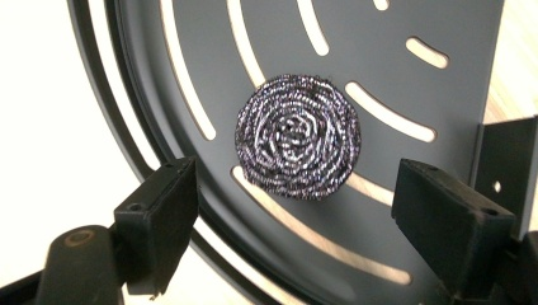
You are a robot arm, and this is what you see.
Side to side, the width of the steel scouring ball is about 6 centimetres.
